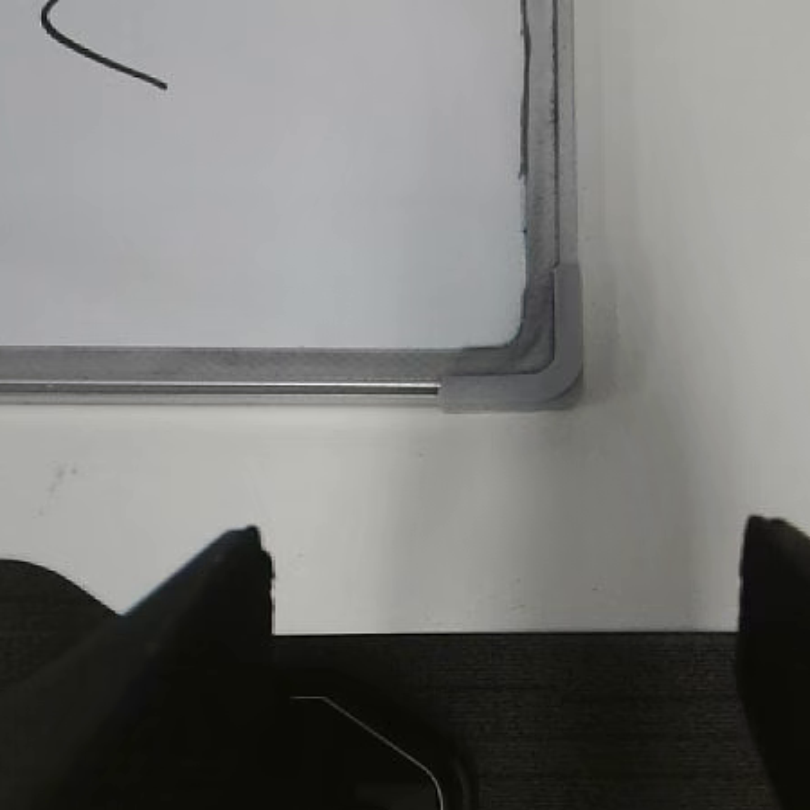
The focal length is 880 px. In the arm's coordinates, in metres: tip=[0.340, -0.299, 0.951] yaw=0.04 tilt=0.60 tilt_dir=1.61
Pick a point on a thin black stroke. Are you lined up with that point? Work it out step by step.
Thin black stroke: at (56, 35)
Spot straight below the gripper: (491, 569)
Offset right in the picture ≈ -0.156 m
Offset up in the picture ≈ 0.191 m
Picture right, in the arm's axes = (cos(yaw), sin(yaw)) = (cos(0.04), sin(0.04)) = (0.999, 0.040)
Picture up, in the arm's axes = (-sin(yaw), cos(yaw)) = (-0.040, 0.999)
Move = offset right · picture right + offset up · picture up = -0.156 · (0.999, 0.040) + 0.191 · (-0.040, 0.999) = (-0.163, 0.185) m
Target = tip + move = (0.340, -0.299) + (-0.163, 0.185) = (0.177, -0.114) m
Length of the move = √((-0.163)² + 0.185²) = 0.247 m
Lined up (within 0.02 m)? 0.247 ≥ 0.02, so no
